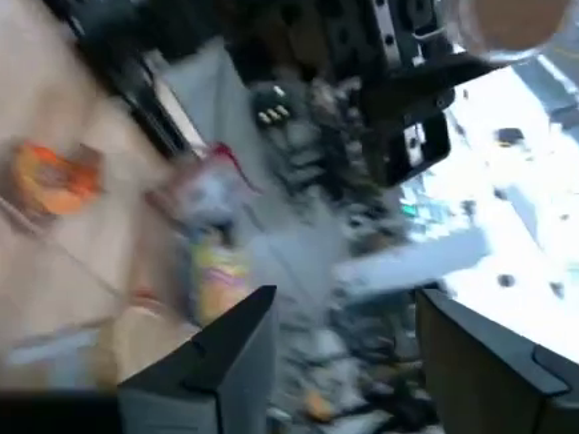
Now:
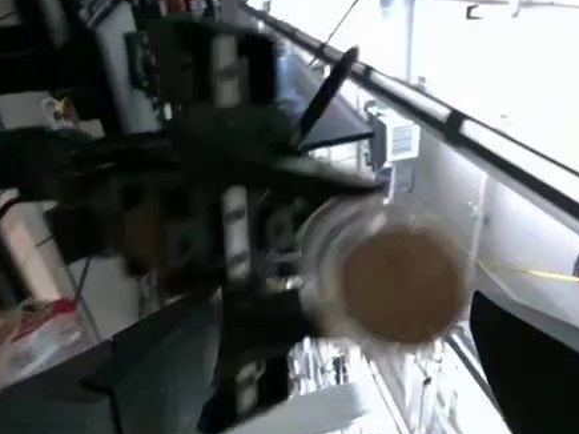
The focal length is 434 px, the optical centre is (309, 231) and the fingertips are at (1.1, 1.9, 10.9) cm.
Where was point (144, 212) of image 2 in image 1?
[306, 20]
